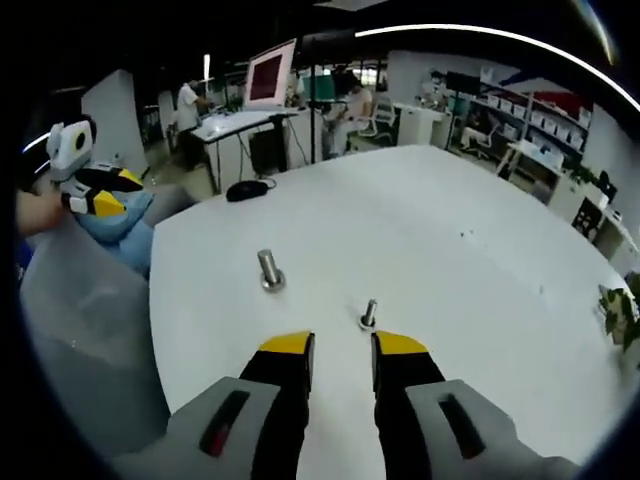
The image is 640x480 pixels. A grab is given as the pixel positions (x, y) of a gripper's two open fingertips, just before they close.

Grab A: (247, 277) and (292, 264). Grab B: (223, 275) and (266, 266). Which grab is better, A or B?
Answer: A

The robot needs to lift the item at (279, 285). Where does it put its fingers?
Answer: [[247, 275], [291, 262]]

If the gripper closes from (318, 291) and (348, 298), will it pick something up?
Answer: No

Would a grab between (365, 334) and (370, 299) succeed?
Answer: Yes

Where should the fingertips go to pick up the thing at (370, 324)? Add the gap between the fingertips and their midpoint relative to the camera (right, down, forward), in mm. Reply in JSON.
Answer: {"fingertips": [[349, 308], [389, 322]], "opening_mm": 49, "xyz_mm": [40, 88, 230]}

